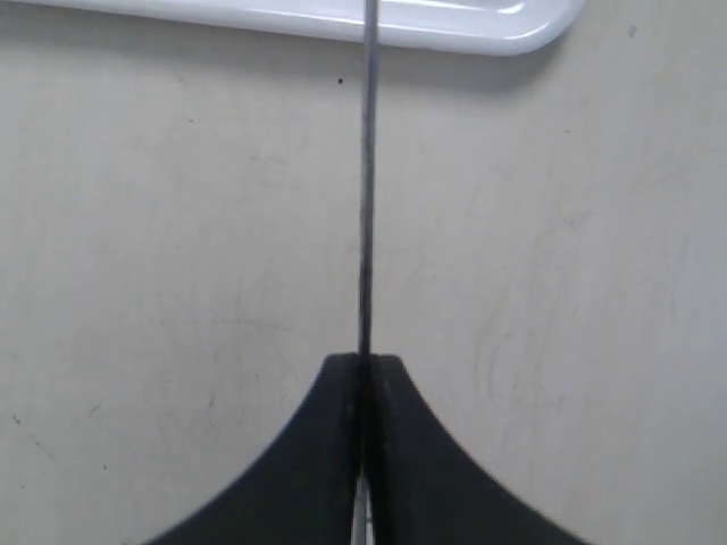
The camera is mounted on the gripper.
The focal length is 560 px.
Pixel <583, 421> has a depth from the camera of 0.25 meters.
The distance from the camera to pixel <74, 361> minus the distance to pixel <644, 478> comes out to -0.04 meters.
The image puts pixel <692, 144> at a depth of 0.23 meters.
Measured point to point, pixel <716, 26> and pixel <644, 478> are 0.19 meters apart.
